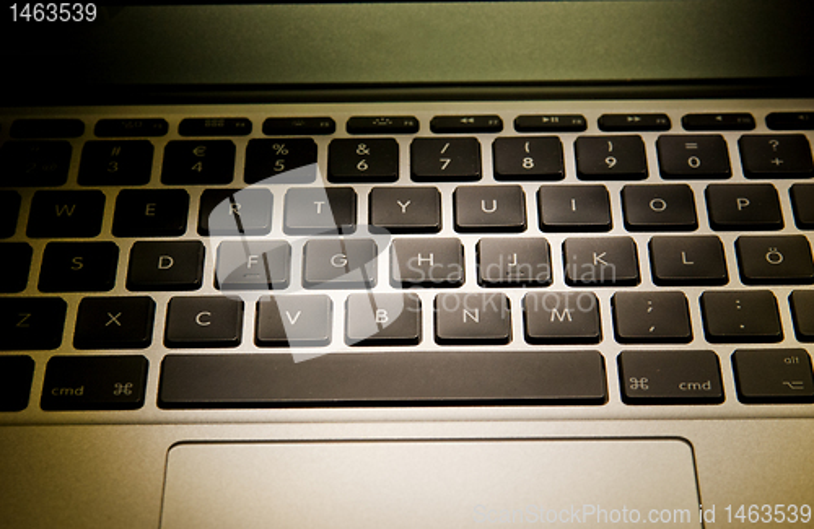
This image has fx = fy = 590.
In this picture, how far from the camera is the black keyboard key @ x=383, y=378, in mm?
121 mm
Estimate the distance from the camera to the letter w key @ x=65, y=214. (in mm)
132 mm
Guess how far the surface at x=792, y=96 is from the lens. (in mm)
145 mm
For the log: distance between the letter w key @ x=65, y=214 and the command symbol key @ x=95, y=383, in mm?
39 mm
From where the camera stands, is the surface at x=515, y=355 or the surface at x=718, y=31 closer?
the surface at x=515, y=355
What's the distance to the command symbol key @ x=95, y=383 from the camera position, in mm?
121 mm
